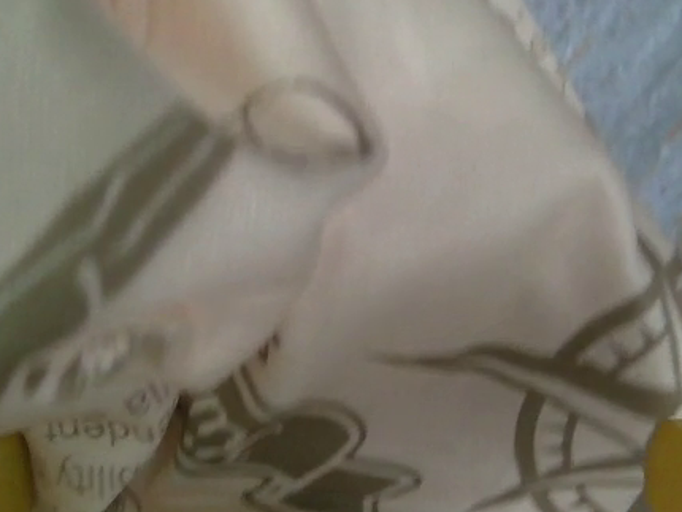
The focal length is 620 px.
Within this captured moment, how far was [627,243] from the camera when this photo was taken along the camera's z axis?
97 millimetres

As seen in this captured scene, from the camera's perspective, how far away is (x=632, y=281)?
9.9 centimetres

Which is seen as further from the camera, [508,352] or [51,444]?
[508,352]

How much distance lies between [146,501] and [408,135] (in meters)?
0.076

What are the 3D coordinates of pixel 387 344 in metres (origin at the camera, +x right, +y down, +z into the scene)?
(0.007, 0.014, 0.098)

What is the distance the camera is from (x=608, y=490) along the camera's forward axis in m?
0.120

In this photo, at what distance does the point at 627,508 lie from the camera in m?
0.122

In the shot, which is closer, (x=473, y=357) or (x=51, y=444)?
(x=51, y=444)

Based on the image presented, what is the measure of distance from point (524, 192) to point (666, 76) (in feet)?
0.174

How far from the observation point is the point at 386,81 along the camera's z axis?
0.087 meters

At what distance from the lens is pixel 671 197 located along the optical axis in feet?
0.416

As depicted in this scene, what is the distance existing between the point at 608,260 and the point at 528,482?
1.86 inches

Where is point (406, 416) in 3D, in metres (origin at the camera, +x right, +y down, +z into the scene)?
(0.011, 0.027, 0.107)

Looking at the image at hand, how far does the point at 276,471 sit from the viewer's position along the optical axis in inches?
4.21

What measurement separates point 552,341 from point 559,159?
0.102 feet

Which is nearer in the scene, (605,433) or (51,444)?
(51,444)

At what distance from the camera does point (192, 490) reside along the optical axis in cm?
10.8

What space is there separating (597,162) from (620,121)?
0.109 feet

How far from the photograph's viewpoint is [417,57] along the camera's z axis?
8.8cm

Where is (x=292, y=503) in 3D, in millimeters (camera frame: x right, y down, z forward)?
(-9, 44, 111)

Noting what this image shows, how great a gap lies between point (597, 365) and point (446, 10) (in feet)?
0.206
